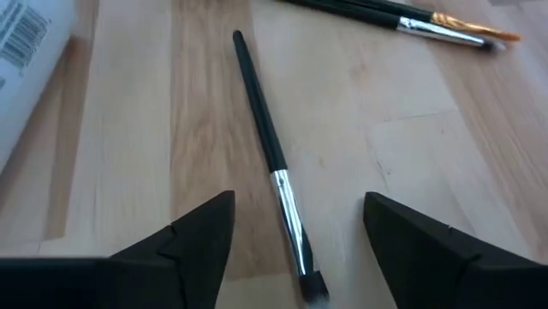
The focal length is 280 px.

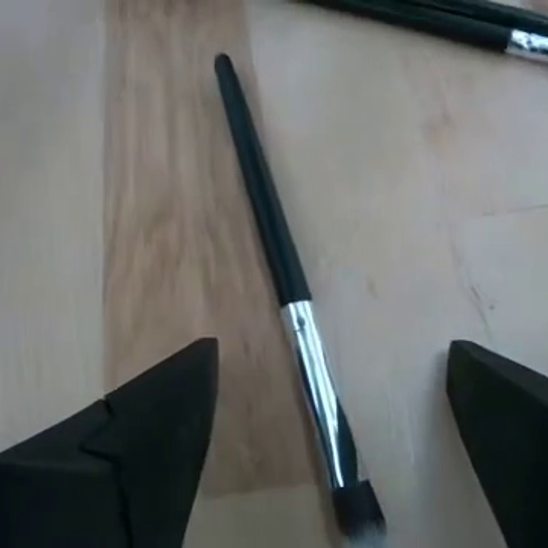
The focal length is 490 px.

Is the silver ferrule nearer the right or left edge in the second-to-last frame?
right
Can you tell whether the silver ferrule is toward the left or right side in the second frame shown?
right
